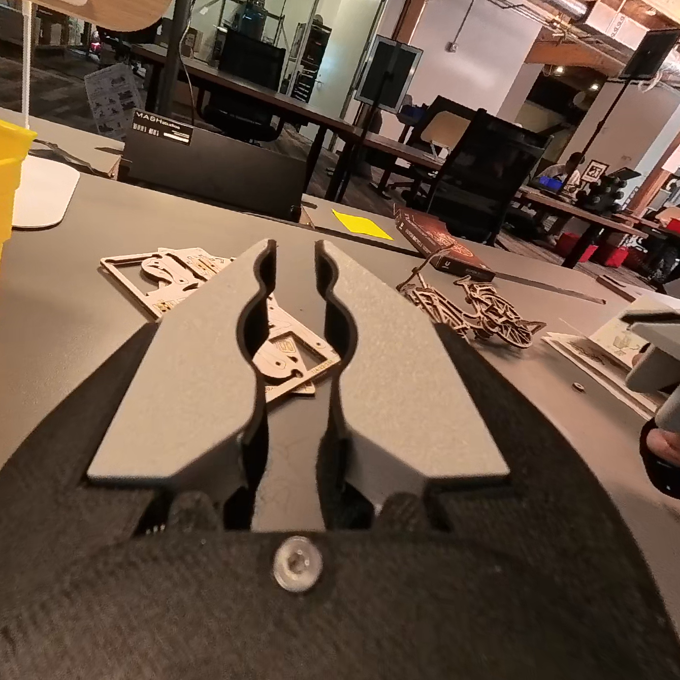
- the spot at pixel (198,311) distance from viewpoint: 10 centimetres
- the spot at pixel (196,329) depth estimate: 9 centimetres
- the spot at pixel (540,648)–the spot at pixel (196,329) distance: 8 centimetres
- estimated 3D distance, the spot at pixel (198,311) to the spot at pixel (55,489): 5 centimetres
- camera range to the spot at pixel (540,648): 5 centimetres
